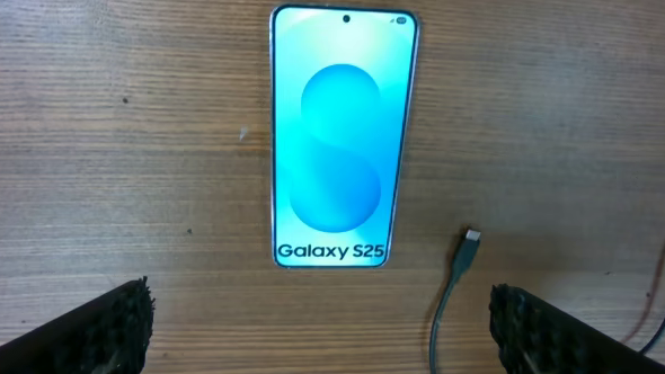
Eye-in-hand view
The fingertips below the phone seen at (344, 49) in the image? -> yes
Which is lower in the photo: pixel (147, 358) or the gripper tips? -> pixel (147, 358)
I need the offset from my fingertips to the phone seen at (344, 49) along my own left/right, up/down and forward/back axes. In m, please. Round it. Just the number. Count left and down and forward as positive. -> -0.01, -0.05, +0.12
